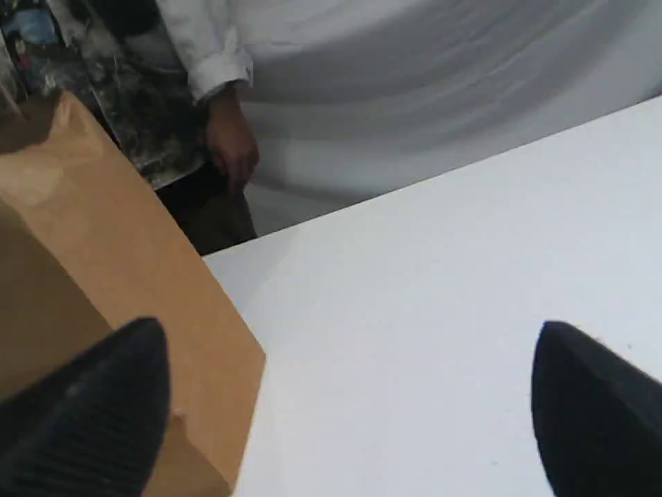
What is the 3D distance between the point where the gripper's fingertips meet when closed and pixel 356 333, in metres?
0.41

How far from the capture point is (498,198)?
61.6cm

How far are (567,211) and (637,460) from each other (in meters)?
0.49

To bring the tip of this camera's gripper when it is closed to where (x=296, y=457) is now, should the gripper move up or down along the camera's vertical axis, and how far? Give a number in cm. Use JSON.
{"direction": "down", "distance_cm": 11.7}

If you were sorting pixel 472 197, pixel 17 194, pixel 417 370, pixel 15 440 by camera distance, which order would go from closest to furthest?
pixel 15 440 < pixel 17 194 < pixel 417 370 < pixel 472 197

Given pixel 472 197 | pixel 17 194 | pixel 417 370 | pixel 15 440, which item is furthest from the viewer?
pixel 472 197

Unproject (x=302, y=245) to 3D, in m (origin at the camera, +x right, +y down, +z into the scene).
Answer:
(-0.033, -0.004, 0.718)

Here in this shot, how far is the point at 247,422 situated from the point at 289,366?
6.3 centimetres

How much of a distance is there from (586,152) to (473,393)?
32.2 cm

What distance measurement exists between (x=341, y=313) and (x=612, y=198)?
25.4 cm

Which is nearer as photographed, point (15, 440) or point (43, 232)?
point (15, 440)

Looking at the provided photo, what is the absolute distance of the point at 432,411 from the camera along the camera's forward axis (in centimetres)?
41.5

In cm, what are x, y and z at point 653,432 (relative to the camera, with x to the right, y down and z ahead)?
(4.0, 2.3, 7.8)

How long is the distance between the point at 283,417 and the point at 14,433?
409 mm

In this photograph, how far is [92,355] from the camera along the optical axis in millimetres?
100

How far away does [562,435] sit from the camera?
10.7cm

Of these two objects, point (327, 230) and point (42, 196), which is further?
point (327, 230)

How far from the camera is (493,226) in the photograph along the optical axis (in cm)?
57.5

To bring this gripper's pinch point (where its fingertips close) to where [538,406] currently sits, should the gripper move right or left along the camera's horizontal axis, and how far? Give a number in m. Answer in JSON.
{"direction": "right", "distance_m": 0.035}

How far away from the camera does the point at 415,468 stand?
1.254 ft

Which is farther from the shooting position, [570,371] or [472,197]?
[472,197]

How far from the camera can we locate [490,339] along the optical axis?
449 millimetres

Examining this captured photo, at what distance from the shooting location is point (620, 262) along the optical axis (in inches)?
18.06

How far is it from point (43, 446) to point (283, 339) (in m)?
0.49

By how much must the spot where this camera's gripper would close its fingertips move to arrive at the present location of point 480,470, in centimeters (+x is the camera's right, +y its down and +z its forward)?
(8.1, 10.2, 23.8)

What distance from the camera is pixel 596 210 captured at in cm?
52.8

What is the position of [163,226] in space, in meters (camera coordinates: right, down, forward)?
(-0.121, -0.016, 0.457)
